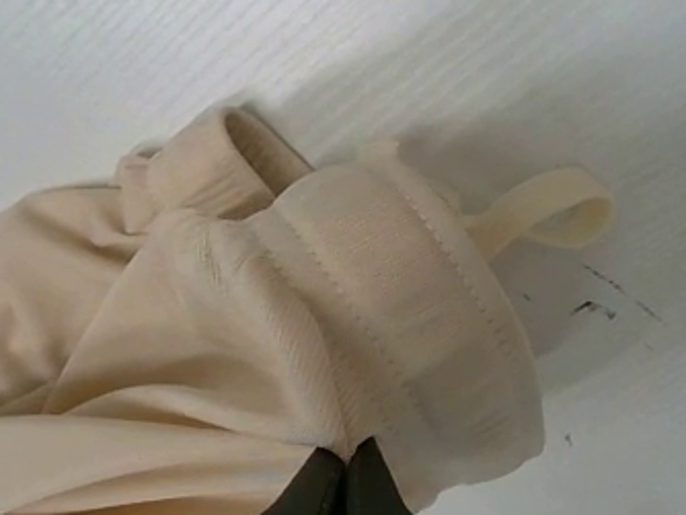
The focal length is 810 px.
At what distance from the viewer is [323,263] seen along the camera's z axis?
0.166m

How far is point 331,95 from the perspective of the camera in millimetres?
255

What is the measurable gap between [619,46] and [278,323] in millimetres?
138

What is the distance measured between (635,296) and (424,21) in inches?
4.42

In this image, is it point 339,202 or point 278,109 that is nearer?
point 339,202

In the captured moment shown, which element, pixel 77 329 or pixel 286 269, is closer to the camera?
pixel 286 269

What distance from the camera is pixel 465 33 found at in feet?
0.792

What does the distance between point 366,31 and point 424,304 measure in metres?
0.110

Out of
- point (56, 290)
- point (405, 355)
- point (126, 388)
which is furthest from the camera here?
point (56, 290)

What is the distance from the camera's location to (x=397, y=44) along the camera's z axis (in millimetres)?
245

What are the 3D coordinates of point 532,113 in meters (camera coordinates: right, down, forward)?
(0.058, -0.043, 0.247)

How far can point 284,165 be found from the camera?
0.856 feet

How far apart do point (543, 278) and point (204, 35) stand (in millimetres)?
131

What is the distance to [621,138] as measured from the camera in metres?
0.246

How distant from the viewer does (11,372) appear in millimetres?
299

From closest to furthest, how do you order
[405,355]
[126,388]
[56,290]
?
[405,355] → [126,388] → [56,290]

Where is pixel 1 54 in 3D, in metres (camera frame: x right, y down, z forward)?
(-0.107, -0.063, 0.266)

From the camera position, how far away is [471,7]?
0.238 meters

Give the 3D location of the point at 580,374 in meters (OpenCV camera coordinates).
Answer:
(0.085, 0.042, 0.280)

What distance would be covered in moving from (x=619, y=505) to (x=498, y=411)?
0.531 feet

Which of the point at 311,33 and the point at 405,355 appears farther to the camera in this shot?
the point at 311,33

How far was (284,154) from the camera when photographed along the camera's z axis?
0.261 meters

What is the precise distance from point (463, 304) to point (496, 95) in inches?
3.97
